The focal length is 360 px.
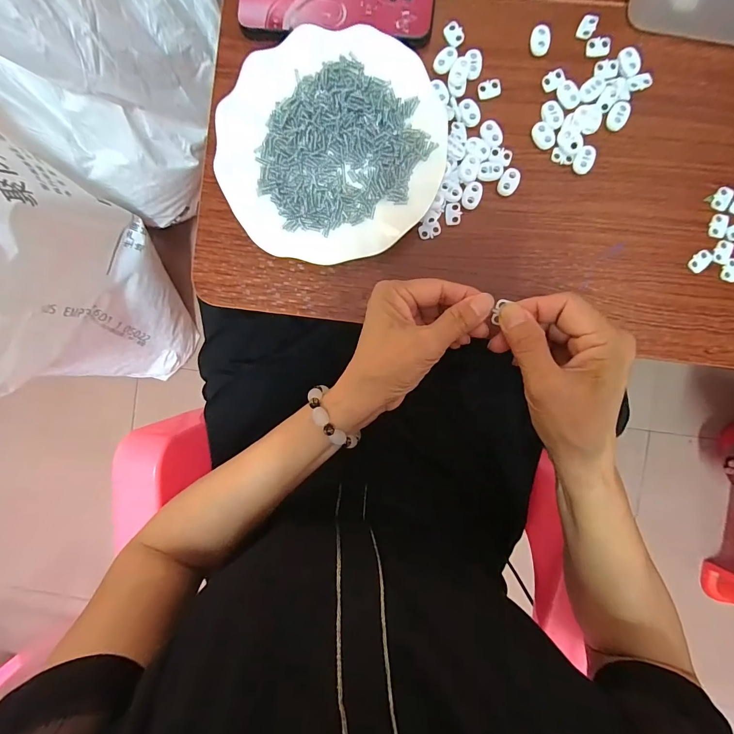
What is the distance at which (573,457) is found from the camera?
0.776 ft

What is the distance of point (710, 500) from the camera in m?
0.806

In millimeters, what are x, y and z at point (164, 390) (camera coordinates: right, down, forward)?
(-505, 60, 907)

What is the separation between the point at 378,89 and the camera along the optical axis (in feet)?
0.982

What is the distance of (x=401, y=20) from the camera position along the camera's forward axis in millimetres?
303

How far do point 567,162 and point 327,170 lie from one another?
204 millimetres

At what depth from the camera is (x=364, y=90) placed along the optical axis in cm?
30.0

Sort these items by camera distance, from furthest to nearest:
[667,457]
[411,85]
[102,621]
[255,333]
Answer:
[667,457], [255,333], [411,85], [102,621]

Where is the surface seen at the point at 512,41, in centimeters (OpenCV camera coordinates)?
(12.3, -27.6, 30.8)

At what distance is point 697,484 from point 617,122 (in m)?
0.864

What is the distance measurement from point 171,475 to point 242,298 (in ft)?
0.676

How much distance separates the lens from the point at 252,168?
1.018 ft

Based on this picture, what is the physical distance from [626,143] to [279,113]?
0.292 meters

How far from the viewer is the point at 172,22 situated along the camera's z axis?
1.607 ft

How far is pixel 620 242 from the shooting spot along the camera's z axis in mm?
307

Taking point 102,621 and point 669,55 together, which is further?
point 669,55

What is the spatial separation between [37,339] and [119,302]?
129 mm

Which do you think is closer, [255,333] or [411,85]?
[411,85]

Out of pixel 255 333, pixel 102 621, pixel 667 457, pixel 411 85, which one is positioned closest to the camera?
pixel 102 621

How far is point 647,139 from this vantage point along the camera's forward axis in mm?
305

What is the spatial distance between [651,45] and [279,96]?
0.310m

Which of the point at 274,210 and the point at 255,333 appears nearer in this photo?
the point at 274,210

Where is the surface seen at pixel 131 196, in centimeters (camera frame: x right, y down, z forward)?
(-41.0, -29.7, 63.2)
